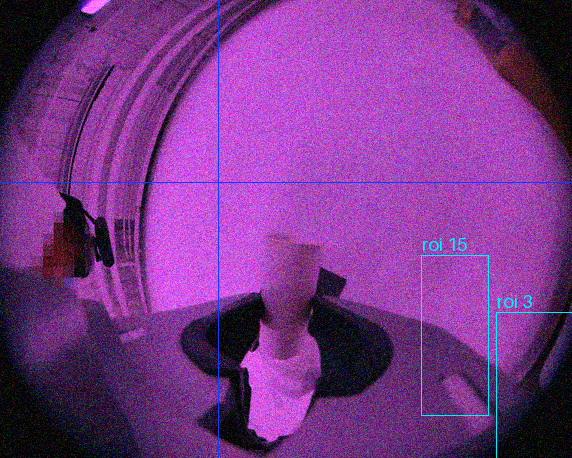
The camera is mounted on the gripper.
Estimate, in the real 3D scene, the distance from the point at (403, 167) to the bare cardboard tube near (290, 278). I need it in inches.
9.3 in
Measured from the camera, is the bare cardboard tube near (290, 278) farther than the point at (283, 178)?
No
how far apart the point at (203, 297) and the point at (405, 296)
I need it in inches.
22.2 in
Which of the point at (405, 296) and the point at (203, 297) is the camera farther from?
The point at (203, 297)
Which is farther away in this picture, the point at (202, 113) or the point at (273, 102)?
The point at (202, 113)
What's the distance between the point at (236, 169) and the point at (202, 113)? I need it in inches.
19.6 in
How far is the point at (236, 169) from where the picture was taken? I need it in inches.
12.7 in
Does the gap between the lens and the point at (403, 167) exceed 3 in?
Yes
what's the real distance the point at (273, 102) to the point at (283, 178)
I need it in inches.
8.9 in
